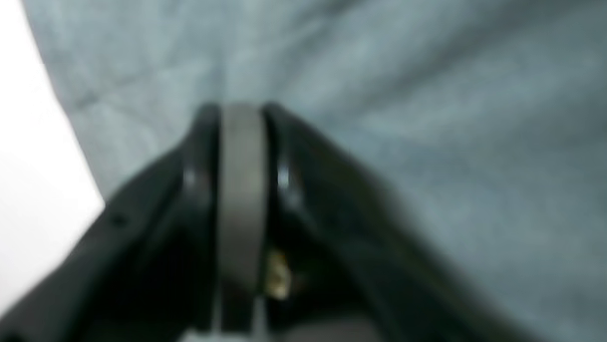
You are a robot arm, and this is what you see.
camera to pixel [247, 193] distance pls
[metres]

about 0.095 metres

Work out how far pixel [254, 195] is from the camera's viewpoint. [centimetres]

about 9.5 centimetres

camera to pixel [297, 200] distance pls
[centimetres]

about 9.3 centimetres

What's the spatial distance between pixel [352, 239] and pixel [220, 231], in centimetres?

about 2.4 centimetres

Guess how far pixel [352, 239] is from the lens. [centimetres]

about 8.3 centimetres

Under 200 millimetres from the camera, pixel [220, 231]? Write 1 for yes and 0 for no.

1

